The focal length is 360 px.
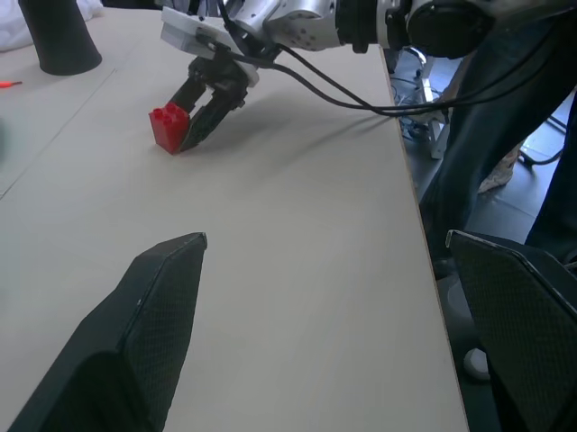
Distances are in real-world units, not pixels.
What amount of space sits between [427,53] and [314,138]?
0.134 metres

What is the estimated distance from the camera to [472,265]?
91 mm

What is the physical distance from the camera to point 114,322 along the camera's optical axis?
60 mm

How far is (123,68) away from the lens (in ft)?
1.610

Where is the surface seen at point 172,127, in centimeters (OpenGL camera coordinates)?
(-11.4, 8.9, -34.8)

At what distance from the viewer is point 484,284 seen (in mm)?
86

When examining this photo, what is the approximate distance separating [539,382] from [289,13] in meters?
0.354

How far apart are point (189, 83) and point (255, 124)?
0.081 meters

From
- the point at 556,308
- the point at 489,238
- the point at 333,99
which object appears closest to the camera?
the point at 556,308

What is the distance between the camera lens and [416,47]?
1.060 ft

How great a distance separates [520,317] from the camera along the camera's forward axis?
0.236ft

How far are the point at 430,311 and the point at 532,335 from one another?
19.7 cm

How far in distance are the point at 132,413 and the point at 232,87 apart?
33.8 cm

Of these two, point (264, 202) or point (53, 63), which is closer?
point (264, 202)

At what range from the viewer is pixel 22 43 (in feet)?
1.672

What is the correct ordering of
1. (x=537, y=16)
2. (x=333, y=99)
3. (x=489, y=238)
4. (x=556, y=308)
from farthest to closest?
(x=333, y=99), (x=537, y=16), (x=489, y=238), (x=556, y=308)

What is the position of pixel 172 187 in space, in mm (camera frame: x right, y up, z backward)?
(-108, 28, -332)

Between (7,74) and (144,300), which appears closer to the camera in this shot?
(144,300)

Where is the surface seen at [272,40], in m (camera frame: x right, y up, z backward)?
(-0.016, 0.184, -0.367)

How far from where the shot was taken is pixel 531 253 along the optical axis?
0.248ft

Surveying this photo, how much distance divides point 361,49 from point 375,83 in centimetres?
11.6

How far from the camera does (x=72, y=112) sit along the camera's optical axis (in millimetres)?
414

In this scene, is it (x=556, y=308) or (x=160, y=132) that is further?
(x=160, y=132)
